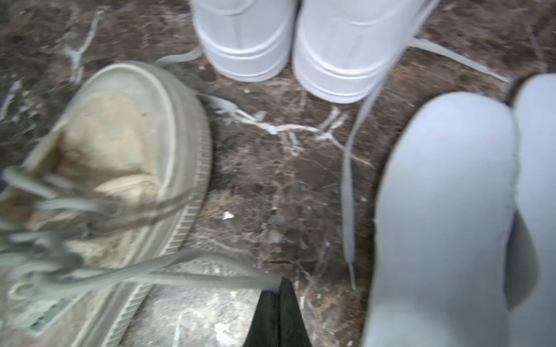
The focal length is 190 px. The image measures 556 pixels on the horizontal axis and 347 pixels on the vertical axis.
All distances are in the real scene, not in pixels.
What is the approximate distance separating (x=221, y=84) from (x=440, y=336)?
243 mm

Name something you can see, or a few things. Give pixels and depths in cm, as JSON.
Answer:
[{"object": "shoe", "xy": [129, 143], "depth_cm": 12.1}]

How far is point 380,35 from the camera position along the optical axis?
0.105 meters

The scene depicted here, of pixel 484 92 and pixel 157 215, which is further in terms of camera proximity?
pixel 484 92

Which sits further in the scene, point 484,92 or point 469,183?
point 484,92

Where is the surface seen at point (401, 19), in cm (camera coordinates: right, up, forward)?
(6.5, 7.6, 9.9)

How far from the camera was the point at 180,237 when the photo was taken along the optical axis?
5.63 inches

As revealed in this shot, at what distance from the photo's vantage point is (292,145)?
16.7cm

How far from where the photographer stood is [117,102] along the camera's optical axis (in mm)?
121

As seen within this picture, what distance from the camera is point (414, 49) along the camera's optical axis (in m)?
0.176

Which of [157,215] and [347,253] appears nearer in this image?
[157,215]

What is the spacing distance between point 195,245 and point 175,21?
0.632ft

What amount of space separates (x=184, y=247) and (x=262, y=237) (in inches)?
2.48

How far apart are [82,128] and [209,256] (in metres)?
0.115

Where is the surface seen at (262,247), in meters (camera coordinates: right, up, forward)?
(-0.010, -0.052, 0.156)

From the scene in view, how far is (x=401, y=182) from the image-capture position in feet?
0.497

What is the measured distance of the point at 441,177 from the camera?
148 millimetres

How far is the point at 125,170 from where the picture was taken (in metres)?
0.120
